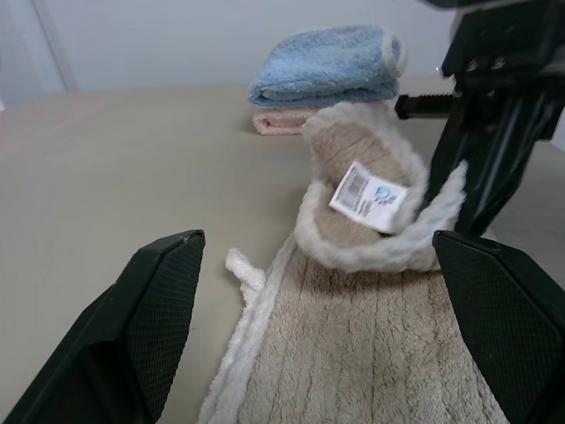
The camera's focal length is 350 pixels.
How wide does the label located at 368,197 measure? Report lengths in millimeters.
roughly 30 mm
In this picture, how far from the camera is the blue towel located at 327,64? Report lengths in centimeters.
roughly 34.8 cm
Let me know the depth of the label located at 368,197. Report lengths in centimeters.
roughly 17.1 cm
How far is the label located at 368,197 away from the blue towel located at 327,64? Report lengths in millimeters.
roughly 227 mm
